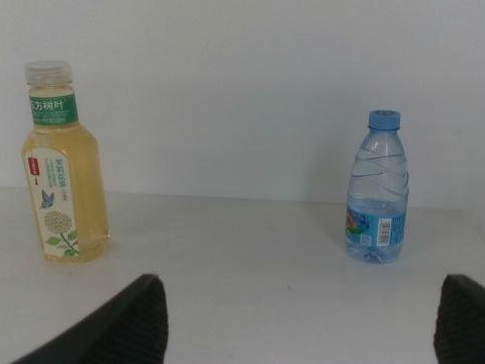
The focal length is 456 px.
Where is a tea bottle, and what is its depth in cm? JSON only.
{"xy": [60, 166], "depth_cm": 44.5}
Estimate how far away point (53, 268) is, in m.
0.484
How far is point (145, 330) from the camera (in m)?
0.102
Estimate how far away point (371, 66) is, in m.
0.586
